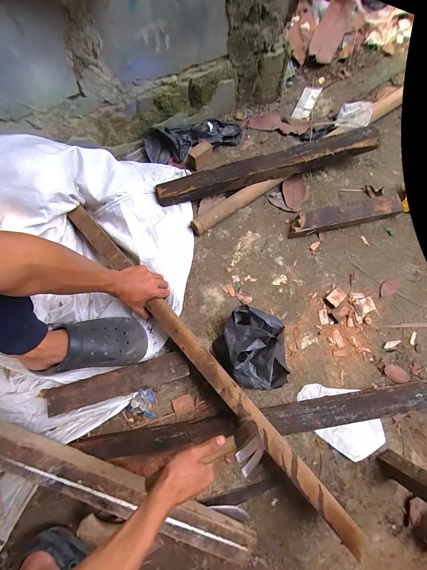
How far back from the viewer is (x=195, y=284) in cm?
69.7

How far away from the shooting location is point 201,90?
2.462 feet

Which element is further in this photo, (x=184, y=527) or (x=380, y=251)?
(x=380, y=251)

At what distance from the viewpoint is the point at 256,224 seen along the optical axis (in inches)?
30.05

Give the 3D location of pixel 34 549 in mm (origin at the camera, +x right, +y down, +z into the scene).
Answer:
(-358, 528, 495)

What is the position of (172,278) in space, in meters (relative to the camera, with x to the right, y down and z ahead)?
(-0.107, -0.017, 0.646)

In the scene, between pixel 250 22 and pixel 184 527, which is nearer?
pixel 184 527

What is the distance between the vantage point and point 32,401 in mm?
583

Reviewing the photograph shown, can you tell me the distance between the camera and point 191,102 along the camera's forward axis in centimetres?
76.7

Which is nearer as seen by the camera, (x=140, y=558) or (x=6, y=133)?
(x=140, y=558)

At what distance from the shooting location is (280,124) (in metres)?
0.838

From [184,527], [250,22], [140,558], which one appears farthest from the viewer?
[250,22]

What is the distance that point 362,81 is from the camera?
920 millimetres

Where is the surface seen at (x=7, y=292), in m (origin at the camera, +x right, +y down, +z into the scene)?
(-0.251, 0.009, 0.302)

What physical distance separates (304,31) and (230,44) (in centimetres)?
47.6

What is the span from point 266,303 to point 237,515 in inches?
19.61

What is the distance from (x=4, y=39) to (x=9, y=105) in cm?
12.4

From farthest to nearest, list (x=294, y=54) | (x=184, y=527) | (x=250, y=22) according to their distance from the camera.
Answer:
(x=294, y=54) → (x=250, y=22) → (x=184, y=527)

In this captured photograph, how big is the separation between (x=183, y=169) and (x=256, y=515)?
0.920m

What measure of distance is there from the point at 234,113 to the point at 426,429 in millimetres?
1109

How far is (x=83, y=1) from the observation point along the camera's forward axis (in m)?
0.482

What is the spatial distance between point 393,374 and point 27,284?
32.93 inches

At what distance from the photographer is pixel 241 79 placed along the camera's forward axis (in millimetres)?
782
